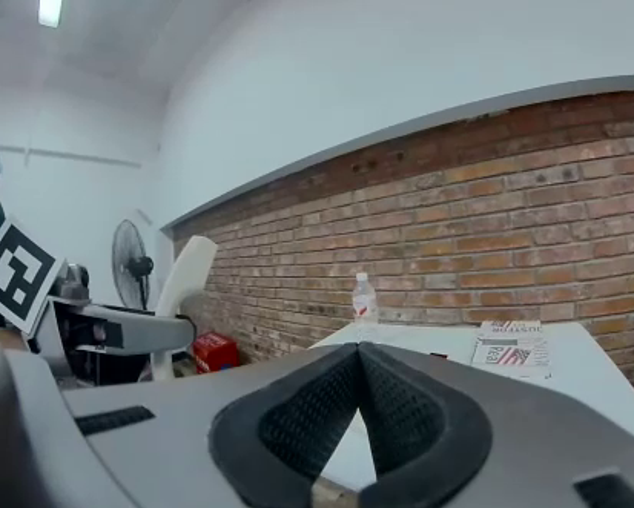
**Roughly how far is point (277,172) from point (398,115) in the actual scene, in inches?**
Estimated: 23.9 in.

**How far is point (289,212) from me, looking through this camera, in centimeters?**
I'd say 115.9 cm.

